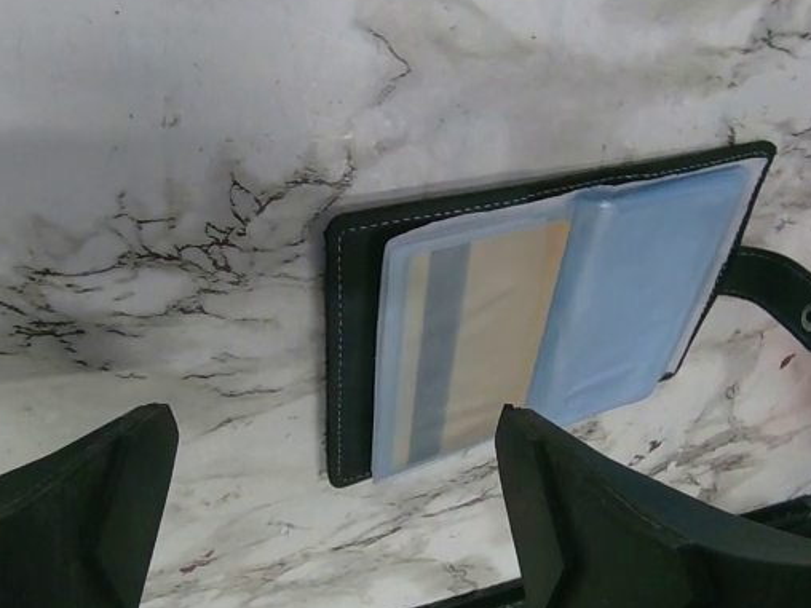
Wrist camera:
Does the black card holder located at 760,276 sit on the left-hand side of the gripper in this picture?
no

The black card holder located at 760,276: still ahead of the fingertips after they advance 0.05 m in the direction they face?
yes

